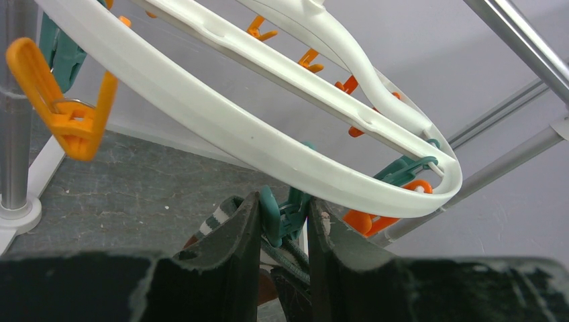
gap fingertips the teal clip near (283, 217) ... 0.012 meters
